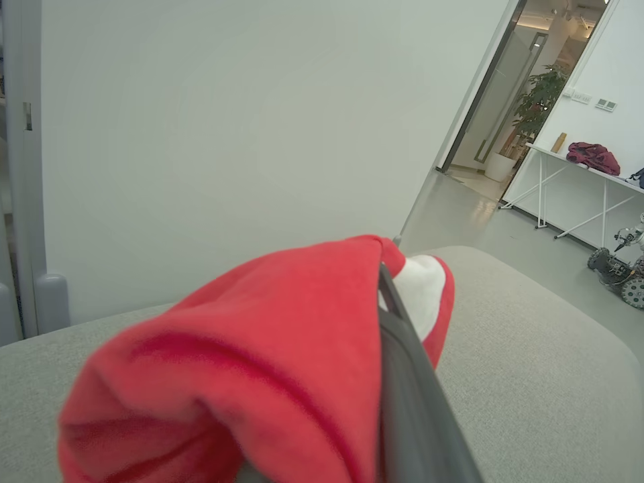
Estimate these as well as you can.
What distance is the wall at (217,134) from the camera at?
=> About 58.2 centimetres
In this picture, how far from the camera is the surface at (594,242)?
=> About 283.8 centimetres
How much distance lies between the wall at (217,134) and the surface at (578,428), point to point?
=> About 69.7 centimetres
